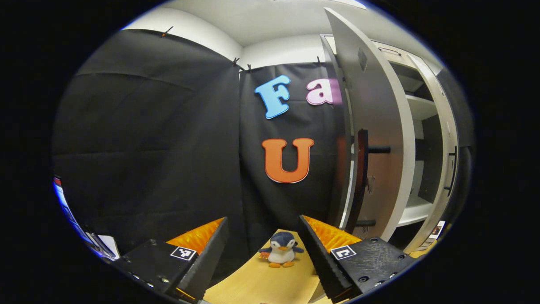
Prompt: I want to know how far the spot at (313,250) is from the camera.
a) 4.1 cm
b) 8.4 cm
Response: b)

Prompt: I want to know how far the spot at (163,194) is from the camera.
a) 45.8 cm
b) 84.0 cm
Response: a)

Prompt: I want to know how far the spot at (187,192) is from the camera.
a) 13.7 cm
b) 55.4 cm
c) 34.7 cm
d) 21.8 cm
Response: b)

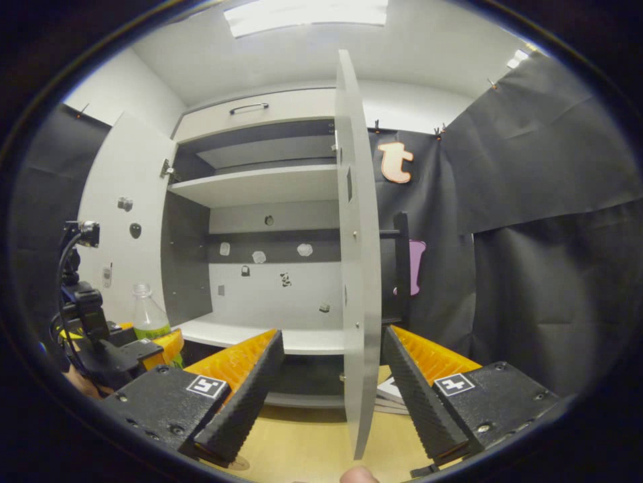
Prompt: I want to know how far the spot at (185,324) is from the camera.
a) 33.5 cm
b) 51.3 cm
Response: b)

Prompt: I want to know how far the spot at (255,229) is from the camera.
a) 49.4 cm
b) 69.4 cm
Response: b)

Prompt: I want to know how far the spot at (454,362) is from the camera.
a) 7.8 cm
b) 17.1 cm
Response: a)

